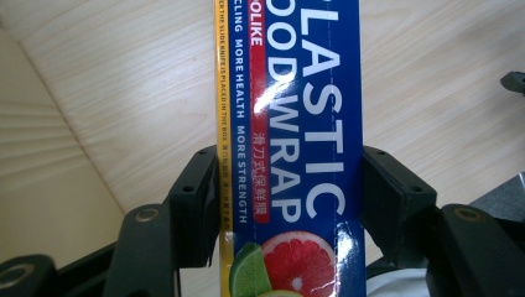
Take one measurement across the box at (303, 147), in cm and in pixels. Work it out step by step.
Actual span ≈ 5.0 cm
Edges: (219, 149), (362, 146)
Apparent span = √((362 - 219)² + (149 - 146)²) = 143 px
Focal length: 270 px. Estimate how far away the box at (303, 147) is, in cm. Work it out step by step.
Depth = focal length · actual span / apparent span = 270 · 5.0 / 143 = 9.4 cm
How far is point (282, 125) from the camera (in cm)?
9.2
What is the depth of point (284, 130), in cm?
9.1
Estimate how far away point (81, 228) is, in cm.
18.6
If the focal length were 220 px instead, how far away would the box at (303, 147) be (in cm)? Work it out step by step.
Depth = focal length · actual span / apparent span = 220 · 5.0 / 143 = 7.7 cm
